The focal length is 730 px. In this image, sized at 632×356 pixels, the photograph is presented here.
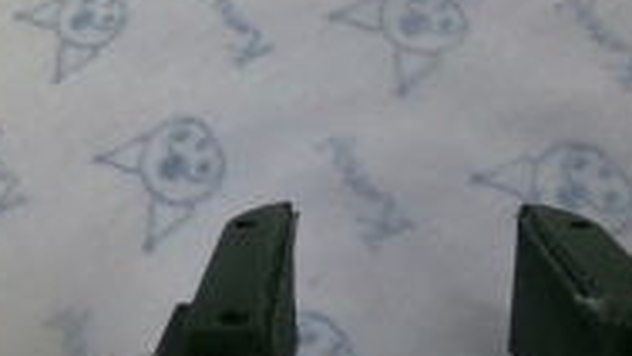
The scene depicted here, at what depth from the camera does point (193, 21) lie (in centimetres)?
20.1

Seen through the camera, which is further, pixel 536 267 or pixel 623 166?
pixel 623 166

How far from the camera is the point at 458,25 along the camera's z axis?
0.594 ft

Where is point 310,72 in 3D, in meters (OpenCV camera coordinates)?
(-0.001, -0.026, 0.186)

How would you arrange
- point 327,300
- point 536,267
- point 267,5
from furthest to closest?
point 267,5
point 327,300
point 536,267

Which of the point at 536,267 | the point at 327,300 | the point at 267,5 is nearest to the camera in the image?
the point at 536,267

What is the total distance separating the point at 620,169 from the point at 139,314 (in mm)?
110

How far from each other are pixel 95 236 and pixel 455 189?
88 mm

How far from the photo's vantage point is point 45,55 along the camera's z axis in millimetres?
207

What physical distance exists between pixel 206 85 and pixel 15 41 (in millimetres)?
62

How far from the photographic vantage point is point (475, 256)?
0.404ft

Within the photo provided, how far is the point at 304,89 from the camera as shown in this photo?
0.603 feet

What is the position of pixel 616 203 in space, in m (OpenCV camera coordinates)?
(0.063, 0.005, 0.151)

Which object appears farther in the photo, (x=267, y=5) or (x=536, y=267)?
(x=267, y=5)

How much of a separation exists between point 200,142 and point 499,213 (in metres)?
0.082

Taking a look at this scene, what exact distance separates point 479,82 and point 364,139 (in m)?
0.030

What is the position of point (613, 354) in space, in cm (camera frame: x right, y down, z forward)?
(2.8, 1.7, 6.7)

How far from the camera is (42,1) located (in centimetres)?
21.6

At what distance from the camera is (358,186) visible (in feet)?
0.545

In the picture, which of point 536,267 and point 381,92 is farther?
point 381,92

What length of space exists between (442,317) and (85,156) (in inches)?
4.25

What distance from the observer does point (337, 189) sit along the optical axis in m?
0.167

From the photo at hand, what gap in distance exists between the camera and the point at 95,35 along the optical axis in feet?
0.676
